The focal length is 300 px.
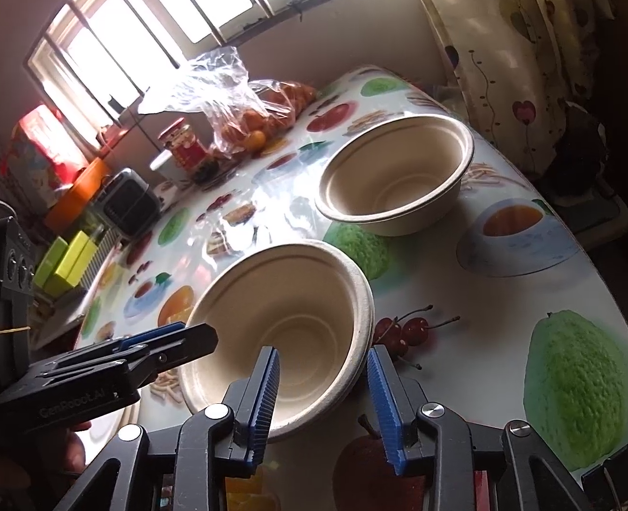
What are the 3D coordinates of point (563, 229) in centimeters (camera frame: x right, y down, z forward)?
(18.0, -2.3, 15.8)

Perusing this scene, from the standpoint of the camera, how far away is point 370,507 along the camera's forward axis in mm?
115

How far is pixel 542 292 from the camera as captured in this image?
139mm

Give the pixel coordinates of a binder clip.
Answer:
(621, 471)

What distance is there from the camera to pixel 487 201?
0.657 ft

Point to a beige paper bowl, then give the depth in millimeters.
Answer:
(283, 316), 212 millimeters

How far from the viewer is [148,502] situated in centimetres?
4.5

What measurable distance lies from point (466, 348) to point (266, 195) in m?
0.311

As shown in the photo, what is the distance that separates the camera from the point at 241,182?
457 millimetres

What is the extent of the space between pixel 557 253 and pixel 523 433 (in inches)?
5.78

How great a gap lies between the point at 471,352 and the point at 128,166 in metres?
1.013

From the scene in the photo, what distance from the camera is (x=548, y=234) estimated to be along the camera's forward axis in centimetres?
15.9

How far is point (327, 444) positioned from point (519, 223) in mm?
197

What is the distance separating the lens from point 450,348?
0.503 ft

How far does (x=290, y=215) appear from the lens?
12.81 inches

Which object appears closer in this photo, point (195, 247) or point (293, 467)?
point (293, 467)

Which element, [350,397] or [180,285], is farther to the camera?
[180,285]

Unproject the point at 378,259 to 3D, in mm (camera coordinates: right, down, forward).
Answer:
(50, 3, 226)

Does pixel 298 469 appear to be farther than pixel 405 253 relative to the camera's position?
No
